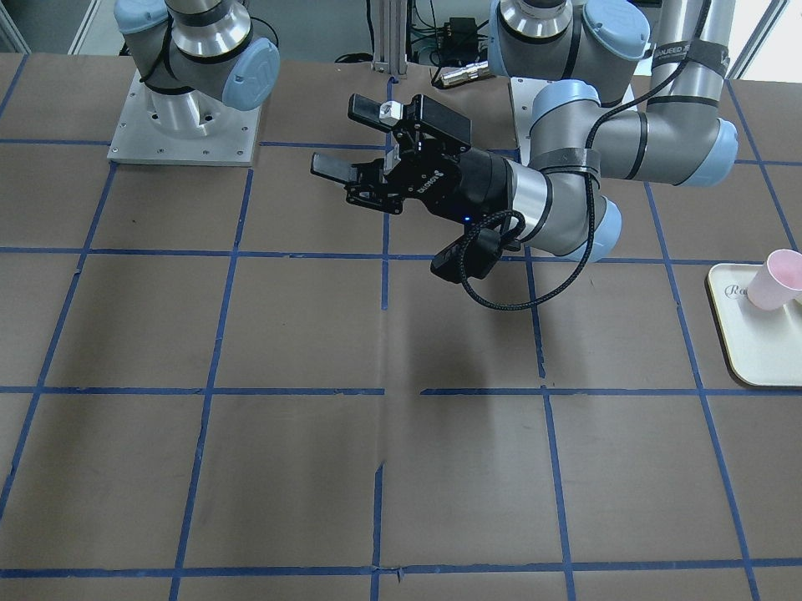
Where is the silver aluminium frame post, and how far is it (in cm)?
(390, 29), 111.1 cm
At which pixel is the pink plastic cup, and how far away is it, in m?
(784, 275), 0.933 m
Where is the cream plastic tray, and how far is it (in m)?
(779, 346), 0.913 m
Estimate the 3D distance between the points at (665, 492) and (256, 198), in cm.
80.5
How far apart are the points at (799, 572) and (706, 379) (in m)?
0.275
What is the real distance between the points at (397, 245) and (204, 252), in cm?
31.8
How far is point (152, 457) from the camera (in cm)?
79.4
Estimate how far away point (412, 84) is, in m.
1.174
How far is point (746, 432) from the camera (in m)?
0.843
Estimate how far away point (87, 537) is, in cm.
73.7
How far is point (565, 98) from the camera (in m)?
0.630
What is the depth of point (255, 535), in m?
0.747
